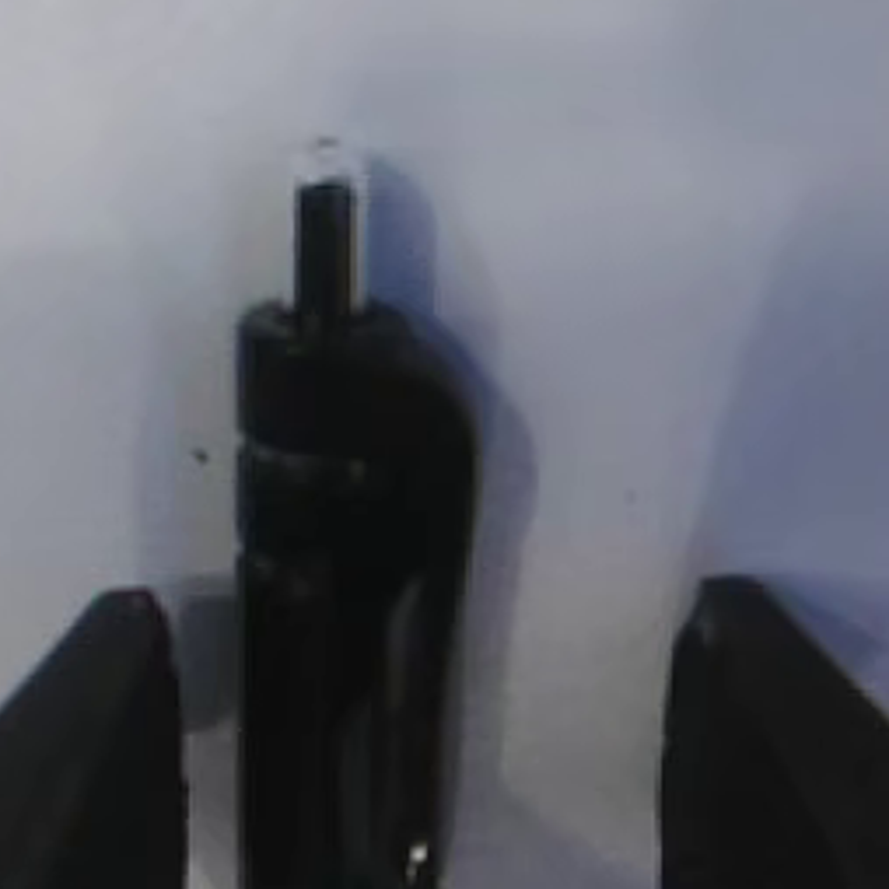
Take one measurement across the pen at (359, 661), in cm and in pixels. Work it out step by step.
Actual size ~ 1.4 cm
Opposite edges: (243, 661), (449, 661)
Apparent size = 449 - 243 = 206 px
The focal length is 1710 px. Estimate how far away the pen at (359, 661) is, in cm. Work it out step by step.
Distance = focal length * actual size / apparent size = 1710 * 1.4 / 206 = 11.6 cm
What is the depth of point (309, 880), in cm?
11.8
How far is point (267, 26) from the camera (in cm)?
11.4
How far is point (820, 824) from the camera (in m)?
0.085
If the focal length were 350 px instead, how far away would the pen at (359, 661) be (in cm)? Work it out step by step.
Distance = focal length * actual size / apparent size = 350 * 1.4 / 206 = 2.4 cm
